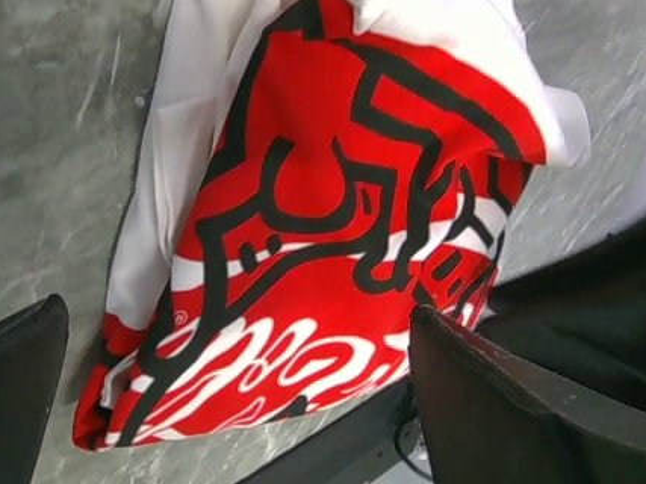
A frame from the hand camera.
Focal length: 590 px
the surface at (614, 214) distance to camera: 67.3 cm
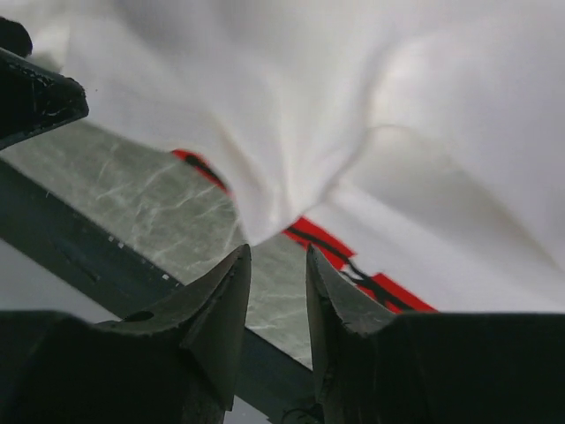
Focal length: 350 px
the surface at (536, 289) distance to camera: 20.9 cm
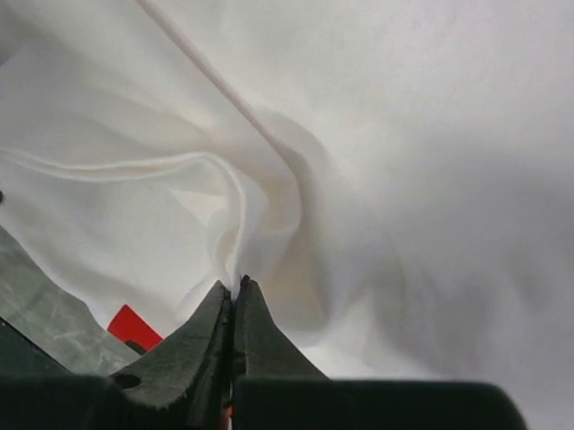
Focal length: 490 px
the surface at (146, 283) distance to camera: 21.7 cm
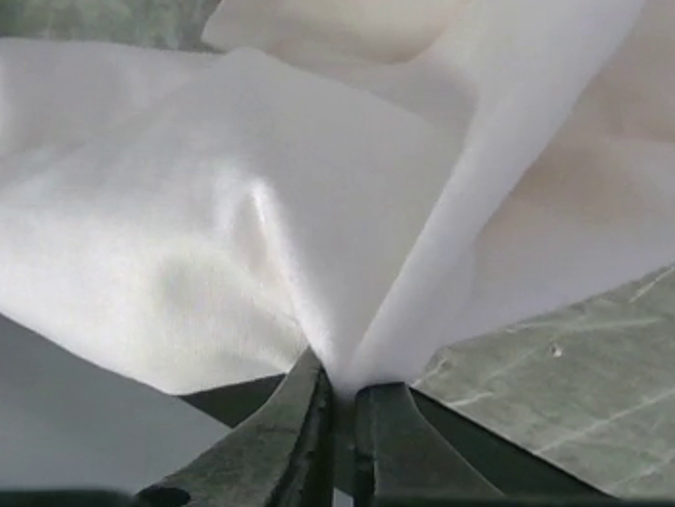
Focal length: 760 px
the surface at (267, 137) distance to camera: 16.4 cm
